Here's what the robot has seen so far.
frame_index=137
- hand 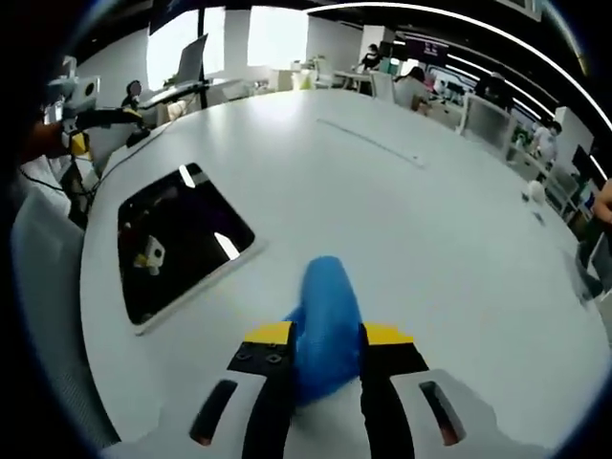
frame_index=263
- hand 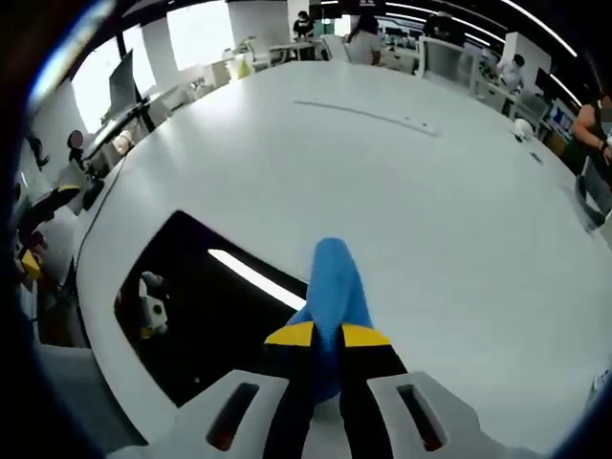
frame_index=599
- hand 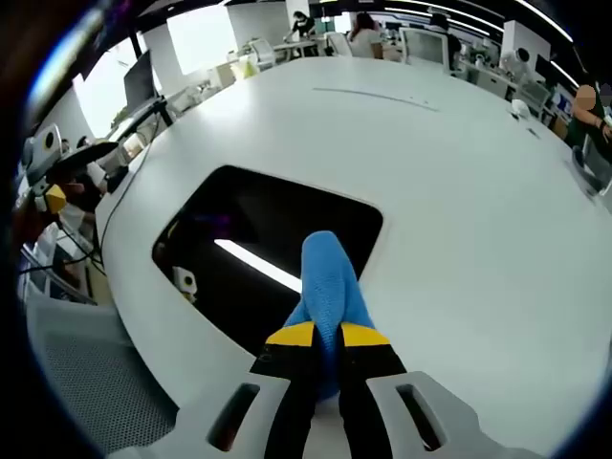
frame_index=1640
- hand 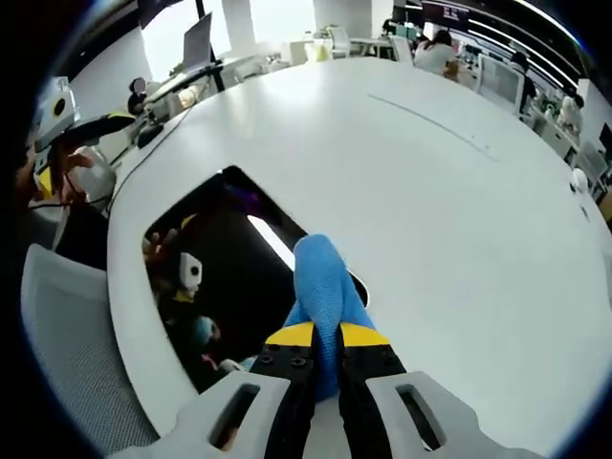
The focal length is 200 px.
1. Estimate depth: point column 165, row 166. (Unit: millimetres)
roughly 273 millimetres
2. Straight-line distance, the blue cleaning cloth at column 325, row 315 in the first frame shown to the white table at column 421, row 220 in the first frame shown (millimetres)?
roughly 180 millimetres
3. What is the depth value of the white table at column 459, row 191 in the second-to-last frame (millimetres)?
roughly 183 millimetres
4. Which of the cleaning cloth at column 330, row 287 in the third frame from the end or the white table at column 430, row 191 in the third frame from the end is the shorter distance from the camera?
the cleaning cloth
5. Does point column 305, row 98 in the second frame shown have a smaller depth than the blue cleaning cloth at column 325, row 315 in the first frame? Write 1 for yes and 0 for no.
0
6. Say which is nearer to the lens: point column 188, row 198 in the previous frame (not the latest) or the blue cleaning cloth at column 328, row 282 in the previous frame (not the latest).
the blue cleaning cloth at column 328, row 282 in the previous frame (not the latest)
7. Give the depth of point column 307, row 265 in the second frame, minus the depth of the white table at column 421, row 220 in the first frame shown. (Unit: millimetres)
-67 millimetres
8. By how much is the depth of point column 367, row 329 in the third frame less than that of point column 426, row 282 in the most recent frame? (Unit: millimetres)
46 millimetres
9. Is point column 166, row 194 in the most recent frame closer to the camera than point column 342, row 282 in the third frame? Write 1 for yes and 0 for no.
0
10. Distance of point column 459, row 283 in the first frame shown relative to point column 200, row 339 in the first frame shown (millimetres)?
roughly 247 millimetres
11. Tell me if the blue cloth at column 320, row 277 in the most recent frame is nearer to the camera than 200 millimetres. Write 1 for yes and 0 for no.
1
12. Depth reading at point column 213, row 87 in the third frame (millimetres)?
roughly 3278 millimetres
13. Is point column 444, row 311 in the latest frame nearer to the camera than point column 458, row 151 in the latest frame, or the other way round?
point column 444, row 311 in the latest frame
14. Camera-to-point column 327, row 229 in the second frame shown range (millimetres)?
roughly 182 millimetres
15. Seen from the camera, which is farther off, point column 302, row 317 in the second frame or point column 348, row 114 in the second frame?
point column 348, row 114 in the second frame
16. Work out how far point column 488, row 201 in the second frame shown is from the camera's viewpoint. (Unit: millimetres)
roughly 194 millimetres
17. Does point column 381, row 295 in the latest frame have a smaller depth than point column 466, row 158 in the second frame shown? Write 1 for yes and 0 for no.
1
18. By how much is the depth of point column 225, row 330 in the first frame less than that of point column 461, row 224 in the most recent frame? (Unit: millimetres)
37 millimetres
